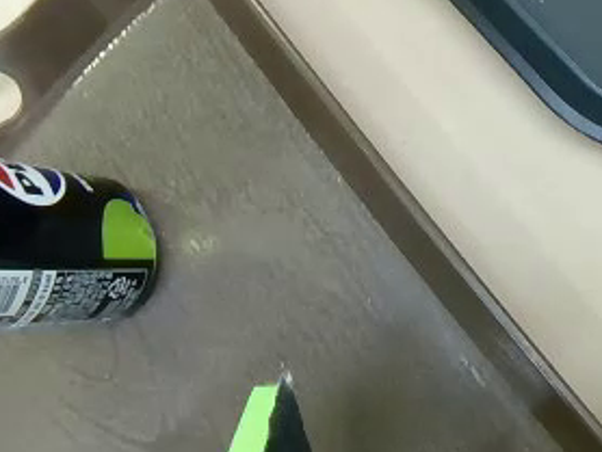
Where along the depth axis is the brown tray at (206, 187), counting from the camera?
27.4 cm
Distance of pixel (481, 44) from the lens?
24.2 cm
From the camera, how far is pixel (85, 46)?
29.6 cm
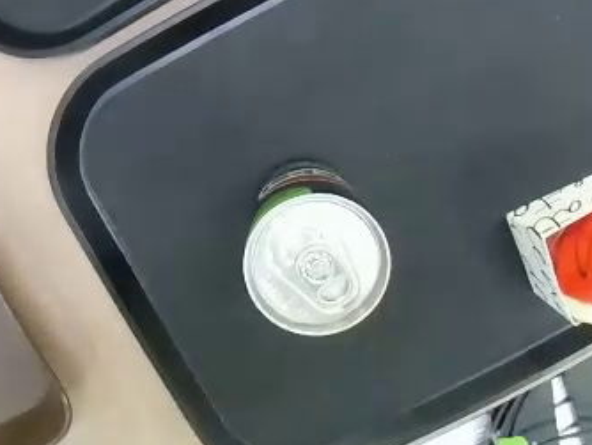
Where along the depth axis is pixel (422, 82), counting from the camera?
32.7 cm
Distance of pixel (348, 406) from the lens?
36.4 cm
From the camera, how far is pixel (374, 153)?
33.4 cm
